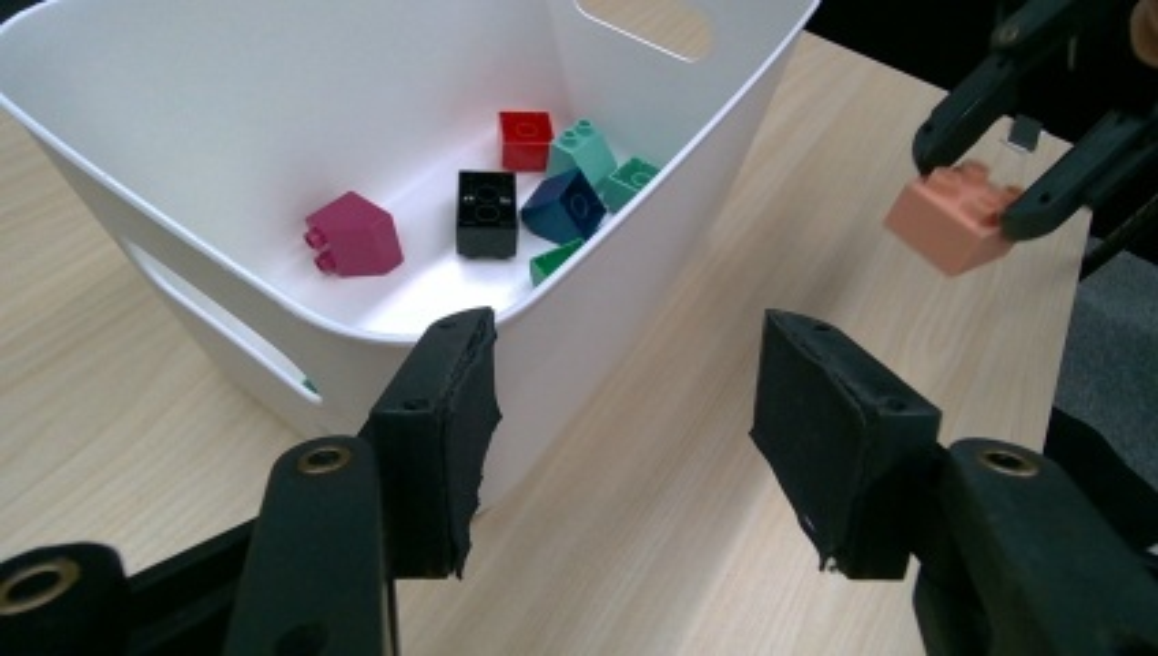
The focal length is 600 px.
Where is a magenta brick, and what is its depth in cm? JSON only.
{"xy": [353, 233], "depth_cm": 28.7}
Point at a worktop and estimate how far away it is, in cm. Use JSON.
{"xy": [684, 452], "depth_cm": 27.6}
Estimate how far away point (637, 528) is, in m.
0.252
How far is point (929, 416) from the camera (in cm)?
7.0
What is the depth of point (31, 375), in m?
0.262
